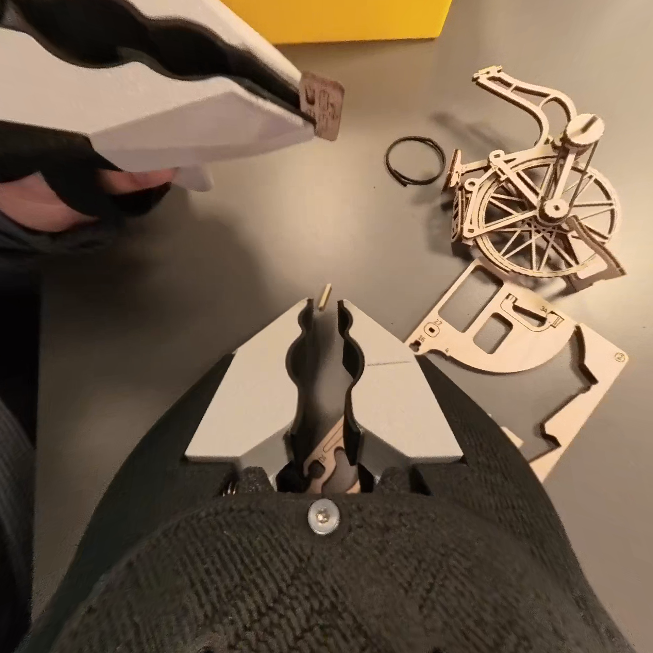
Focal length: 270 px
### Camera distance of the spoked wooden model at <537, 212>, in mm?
around 145 millimetres

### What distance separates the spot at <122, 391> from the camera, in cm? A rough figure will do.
around 15 centimetres

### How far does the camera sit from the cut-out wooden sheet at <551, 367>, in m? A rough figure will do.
around 0.15 metres

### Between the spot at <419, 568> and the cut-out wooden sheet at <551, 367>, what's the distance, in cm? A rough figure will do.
around 15 centimetres

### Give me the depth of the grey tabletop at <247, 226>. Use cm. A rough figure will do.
around 17 centimetres

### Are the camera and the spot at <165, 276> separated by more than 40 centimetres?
no

